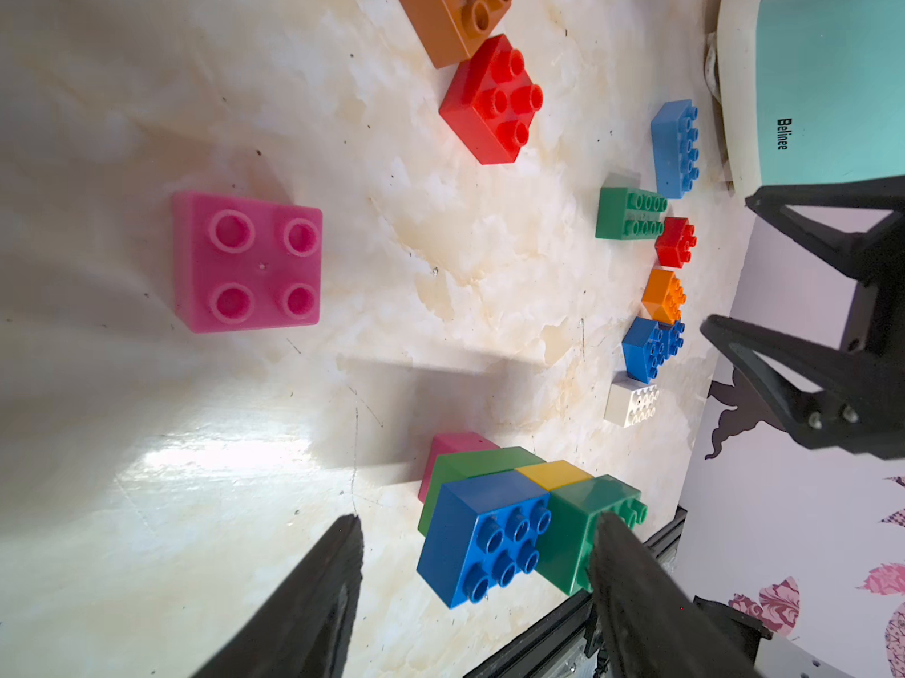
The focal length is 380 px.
Of the gripper's left or right sides in the wrist camera view, which one has the pink brick near x=247, y=246?
Left.

Answer false or true: the yellow brick near x=555, y=474 is to the right of the pink brick near x=247, y=246.
True.

If you spun the picture half a turn, which of the yellow brick near x=555, y=474 or the pink brick near x=247, y=246 would sit higher in the frame?
The yellow brick.

Reading the photo as a north-up map, which of the yellow brick near x=555, y=474 or the pink brick near x=247, y=246 would you reach first when walking in from its southern edge?
The yellow brick.

